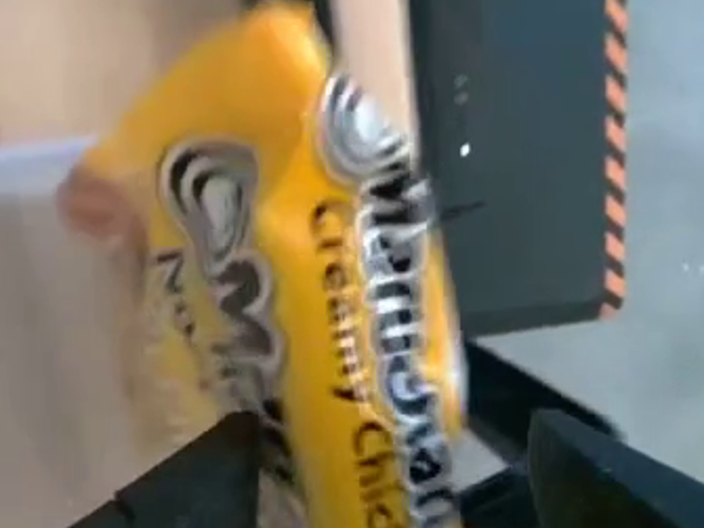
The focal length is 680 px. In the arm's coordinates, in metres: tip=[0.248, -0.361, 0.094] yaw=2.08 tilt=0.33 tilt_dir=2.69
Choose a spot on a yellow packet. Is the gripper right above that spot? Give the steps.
Yellow packet: pixel (299, 320)
Spot straight below the gripper: (405, 438)
Error right in the image ≈ -0.019 m
Error up in the image ≈ 0.021 m
Image right, in the arm's axes = (cos(yaw), sin(yaw)) = (cos(2.08), sin(2.08)) = (-0.487, 0.873)
Image up, in the arm's axes = (-sin(yaw), cos(yaw)) = (-0.873, -0.487)
Move = error right * image right + error up * image up = -0.019 * (-0.487, 0.873) + 0.021 * (-0.873, -0.487) = (-0.009, -0.027) m
New position = tip + move = (0.248, -0.361) + (-0.009, -0.027) = (0.239, -0.388) m
Length of the move = sqrt((-0.009)^2 + (-0.027)^2) = 0.028 m
Lined up (within 0.02 m)? 0.028 >= 0.02, so no
